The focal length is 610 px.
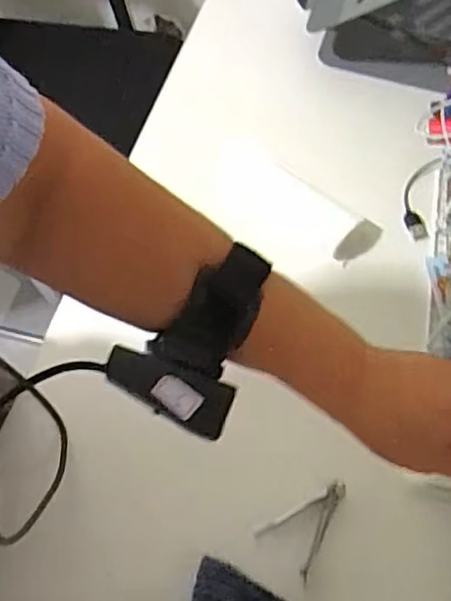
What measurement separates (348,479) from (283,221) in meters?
0.231

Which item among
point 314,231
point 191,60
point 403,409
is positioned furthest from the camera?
point 191,60

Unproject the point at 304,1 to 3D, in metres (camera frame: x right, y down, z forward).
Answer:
(0.089, -0.337, 0.658)

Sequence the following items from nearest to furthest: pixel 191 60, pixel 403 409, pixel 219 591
1. pixel 403 409
2. pixel 219 591
3. pixel 191 60

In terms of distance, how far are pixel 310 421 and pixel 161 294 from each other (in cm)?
24.0

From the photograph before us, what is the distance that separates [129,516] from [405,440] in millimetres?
262

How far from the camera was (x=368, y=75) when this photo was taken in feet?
2.255

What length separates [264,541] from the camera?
0.487m

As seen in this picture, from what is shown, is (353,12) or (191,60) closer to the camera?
(353,12)

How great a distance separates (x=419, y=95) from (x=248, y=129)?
0.203 m

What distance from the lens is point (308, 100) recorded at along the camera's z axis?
711 mm

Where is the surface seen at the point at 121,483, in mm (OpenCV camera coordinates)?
(-84, 148, 518)

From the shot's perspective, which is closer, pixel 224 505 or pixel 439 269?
pixel 224 505

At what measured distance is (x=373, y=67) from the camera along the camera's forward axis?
2.239ft

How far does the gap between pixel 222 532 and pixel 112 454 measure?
111 millimetres

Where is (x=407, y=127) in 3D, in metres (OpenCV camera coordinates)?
(0.215, -0.204, 0.700)

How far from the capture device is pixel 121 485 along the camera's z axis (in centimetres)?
51.7

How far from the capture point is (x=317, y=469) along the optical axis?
1.652ft

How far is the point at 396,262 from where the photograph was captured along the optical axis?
1.869 ft

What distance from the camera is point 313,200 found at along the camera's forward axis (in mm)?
559

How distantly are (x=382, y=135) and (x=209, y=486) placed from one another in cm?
44.7

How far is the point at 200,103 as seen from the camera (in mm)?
705

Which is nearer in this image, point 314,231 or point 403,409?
point 403,409
